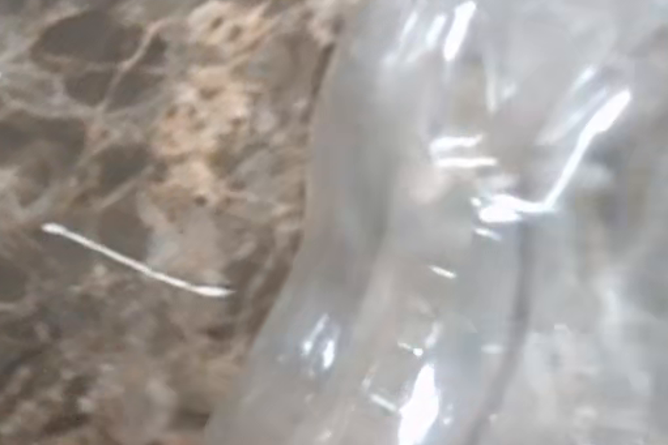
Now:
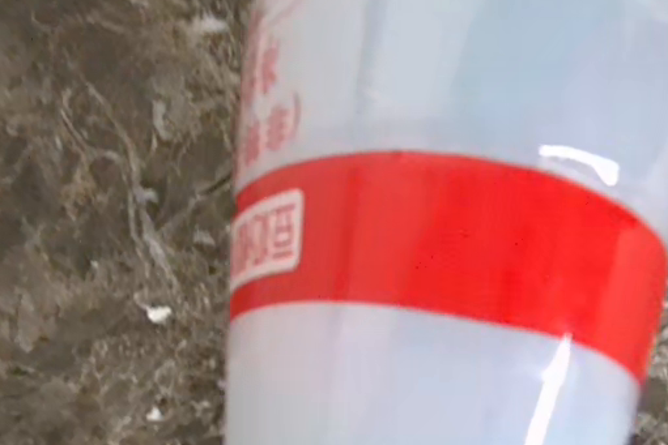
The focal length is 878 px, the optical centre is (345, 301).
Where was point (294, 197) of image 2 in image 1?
moved
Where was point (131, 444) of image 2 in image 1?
out of view
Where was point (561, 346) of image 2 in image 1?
moved
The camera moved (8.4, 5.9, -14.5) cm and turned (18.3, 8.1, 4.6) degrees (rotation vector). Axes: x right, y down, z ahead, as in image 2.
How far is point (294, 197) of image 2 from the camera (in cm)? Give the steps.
Match in image 1: it moved, so can't triangulate
Estimated depth ≈ 8.6 cm
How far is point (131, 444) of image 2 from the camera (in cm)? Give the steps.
Match in image 1: out of view, so can't triangulate
Estimated depth ≈ 25.0 cm
